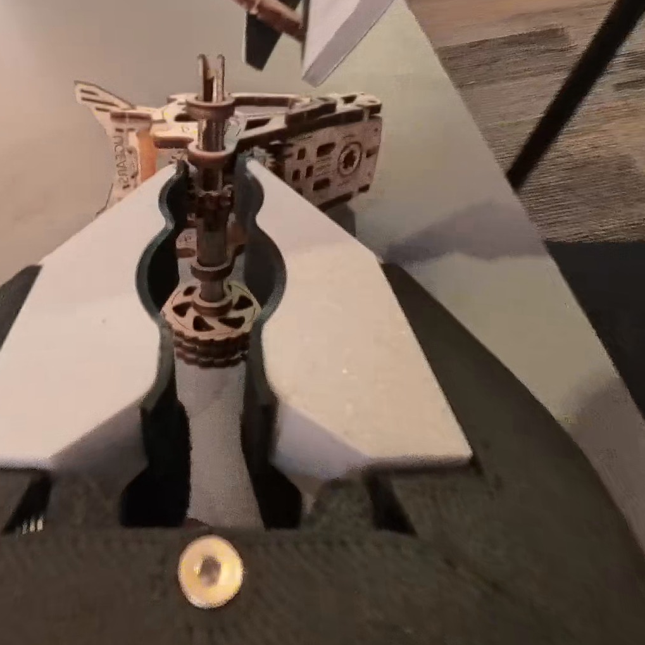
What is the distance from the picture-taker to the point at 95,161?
8.57 inches

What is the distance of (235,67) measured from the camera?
9.71 inches

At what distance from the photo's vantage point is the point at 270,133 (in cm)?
14.7

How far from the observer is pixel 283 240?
0.327ft

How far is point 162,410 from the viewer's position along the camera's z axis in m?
0.07

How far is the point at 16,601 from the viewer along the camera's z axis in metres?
0.05

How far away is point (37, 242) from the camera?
0.20 meters

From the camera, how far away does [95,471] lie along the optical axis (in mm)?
67

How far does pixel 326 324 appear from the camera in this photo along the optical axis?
8.5 cm

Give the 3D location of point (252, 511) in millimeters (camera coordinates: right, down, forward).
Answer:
(-26, 58, 178)
